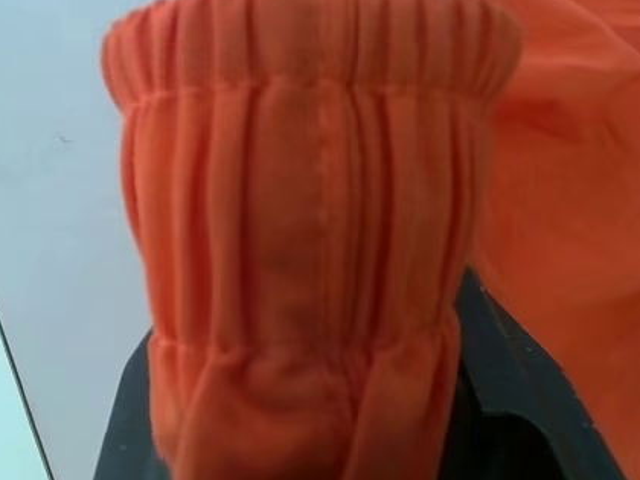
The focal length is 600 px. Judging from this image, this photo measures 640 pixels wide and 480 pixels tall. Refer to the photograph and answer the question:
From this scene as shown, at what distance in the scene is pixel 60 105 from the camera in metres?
0.300

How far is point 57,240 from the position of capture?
0.286 metres

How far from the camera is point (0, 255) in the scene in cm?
29.7

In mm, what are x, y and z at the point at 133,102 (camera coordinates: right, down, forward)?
(-20, -15, 63)

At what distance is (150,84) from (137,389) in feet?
0.118

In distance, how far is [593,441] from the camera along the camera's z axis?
65 mm

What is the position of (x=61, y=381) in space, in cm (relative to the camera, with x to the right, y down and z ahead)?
(-12.1, 6.7, 27.2)

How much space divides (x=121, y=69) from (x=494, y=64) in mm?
40

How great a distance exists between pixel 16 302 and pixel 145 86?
10.57 inches

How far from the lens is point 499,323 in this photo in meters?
0.074

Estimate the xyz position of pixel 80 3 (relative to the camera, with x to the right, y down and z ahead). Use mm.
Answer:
(-131, -129, 310)

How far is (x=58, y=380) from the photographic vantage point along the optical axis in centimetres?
27.2

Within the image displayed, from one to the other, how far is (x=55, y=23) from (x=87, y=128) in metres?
0.073

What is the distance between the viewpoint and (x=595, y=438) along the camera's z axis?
2.58 inches

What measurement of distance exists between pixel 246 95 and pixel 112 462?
0.140ft

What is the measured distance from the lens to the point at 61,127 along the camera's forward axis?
0.975ft

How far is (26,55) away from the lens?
316 mm
